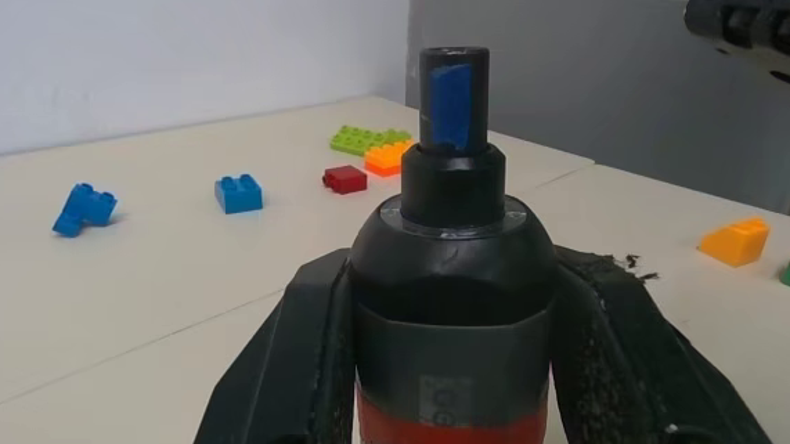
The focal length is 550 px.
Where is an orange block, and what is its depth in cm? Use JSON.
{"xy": [736, 244], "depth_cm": 40.4}
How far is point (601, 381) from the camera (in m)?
0.069
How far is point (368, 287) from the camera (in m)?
0.081
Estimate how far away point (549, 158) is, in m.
0.641
